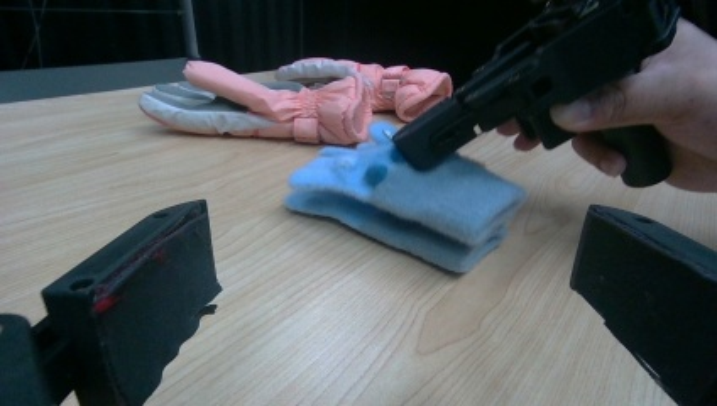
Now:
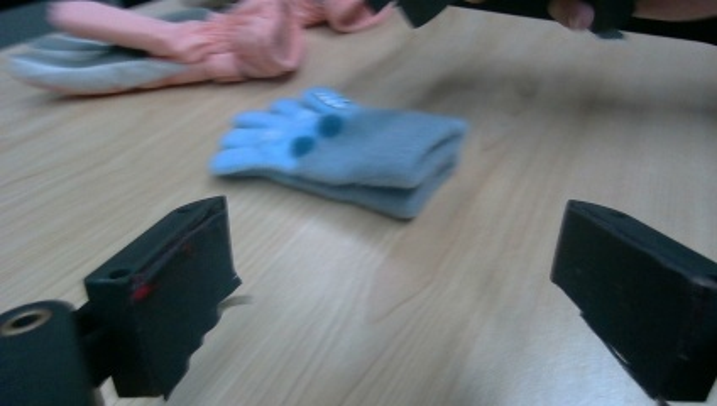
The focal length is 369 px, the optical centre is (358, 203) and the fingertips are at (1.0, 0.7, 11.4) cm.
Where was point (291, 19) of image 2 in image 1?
[365, 103]
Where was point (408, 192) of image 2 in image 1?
[464, 248]
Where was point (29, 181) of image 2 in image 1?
[131, 188]
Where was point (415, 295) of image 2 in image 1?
[460, 339]
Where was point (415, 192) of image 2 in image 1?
[469, 251]
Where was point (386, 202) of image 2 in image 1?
[441, 254]
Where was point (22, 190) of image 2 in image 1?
[125, 194]
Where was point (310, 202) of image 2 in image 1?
[369, 247]
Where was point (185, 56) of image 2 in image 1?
[277, 115]
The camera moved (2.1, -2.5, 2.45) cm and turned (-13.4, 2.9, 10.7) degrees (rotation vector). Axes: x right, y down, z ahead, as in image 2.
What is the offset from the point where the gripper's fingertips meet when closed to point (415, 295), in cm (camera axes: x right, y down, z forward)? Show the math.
In image 1: (460, 339)
Lens distortion: small
With the camera's turn undone = (460, 339) rotated by (13.4, -2.9, -10.7) degrees = (450, 229)
Disparity in y = 229 − 295 = -66 px
Pixels from centre = 229 − 203 = 26 px
Depth = (focal length × move down − pixels from centre × move ahead) / disparity = (369 × (-2.5) − 26 × 2.45) / (-66) = (-922.5 − 63.7) / (-66) = -986.2 / (-66) = 14.9 cm
Right of the camera = (x − centre x) × depth / focal length = (415 − 358) × 14.9 / 369 = 2.3 cm
Down from the camera = (y − centre y) × depth / focal length = (295 − 203) × 14.9 / 369 = 3.7 cm
Offset = (right, down, depth) − fingertips = (2.3, 3.7, 14.9) − (1.0, 0.7, 11.4) = (1.3, 3.0, 3.5) cm
Would the fingertips close on that exact spot? no
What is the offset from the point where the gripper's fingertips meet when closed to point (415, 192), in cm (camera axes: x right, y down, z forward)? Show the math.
In image 1: (469, 251)
Lens distortion: small
With the camera's turn undone = (469, 251) rotated by (13.4, -2.9, -10.7) degrees = (448, 145)
Disparity in y = 145 − 192 = -47 px
Pixels from centre = 145 − 203 = -58 px
Depth = (focal length × move down − pixels from centre × move ahead) / disparity = (369 × (-2.5) − (-58) × 2.45) / (-47) = (-922.5 − (-142.1)) / (-47) = -780.4 / (-47) = 16.6 cm
Right of the camera = (x − centre x) × depth / focal length = (415 − 358) × 16.6 / 369 = 2.6 cm
Down from the camera = (y − centre y) × depth / focal length = (192 − 203) × 16.6 / 369 = -0.5 cm
Offset = (right, down, depth) − fingertips = (2.6, -0.5, 16.6) − (1.0, 0.7, 11.4) = (1.6, -1.2, 5.2) cm
Would the fingertips close on that exact spot? no
